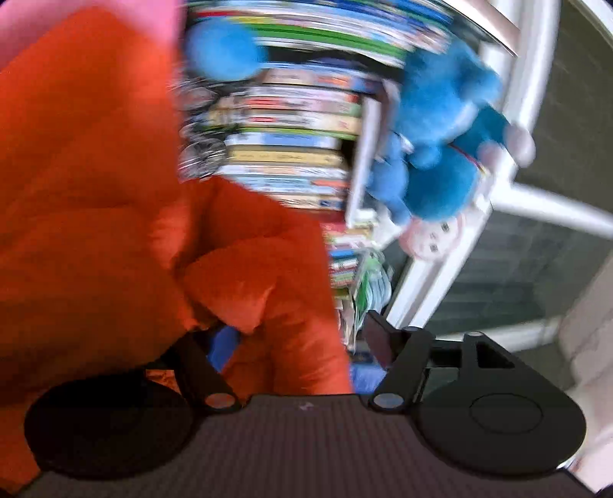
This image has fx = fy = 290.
How big is the depth gap between the spot at pixel column 462, row 197 and the spot at pixel column 207, row 153? No need to be exact. Answer: 3in
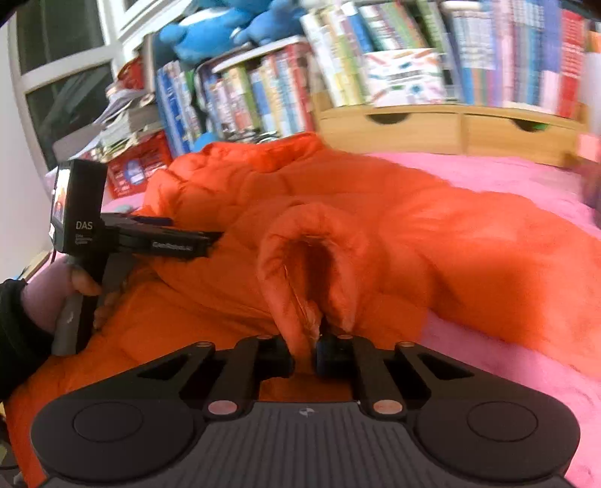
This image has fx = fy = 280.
How big is the depth gap between the spot at pixel column 112, row 109 and the spot at pixel column 320, row 156? No need to be exact. Answer: 6in
